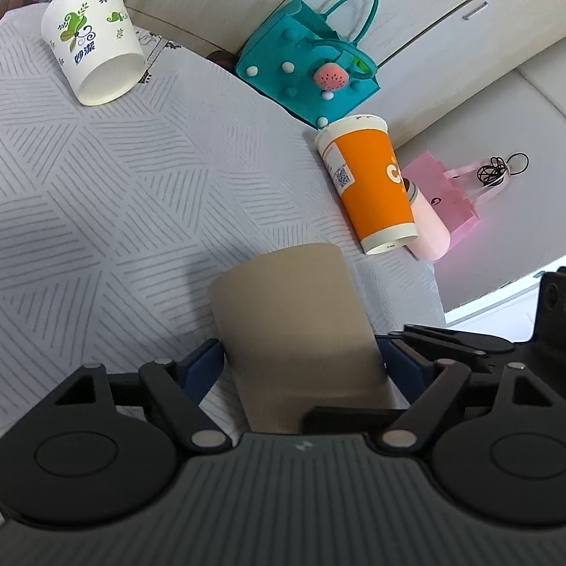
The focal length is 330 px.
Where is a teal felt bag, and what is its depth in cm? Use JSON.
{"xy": [311, 74], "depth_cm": 61.1}
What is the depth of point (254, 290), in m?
0.134
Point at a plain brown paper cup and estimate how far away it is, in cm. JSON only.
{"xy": [293, 317], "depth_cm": 13.1}
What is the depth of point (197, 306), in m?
0.169
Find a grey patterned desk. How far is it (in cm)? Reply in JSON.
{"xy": [79, 197], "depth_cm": 14.0}
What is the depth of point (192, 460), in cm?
5.2
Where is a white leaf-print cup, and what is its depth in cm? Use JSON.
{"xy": [93, 52], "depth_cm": 12.6}
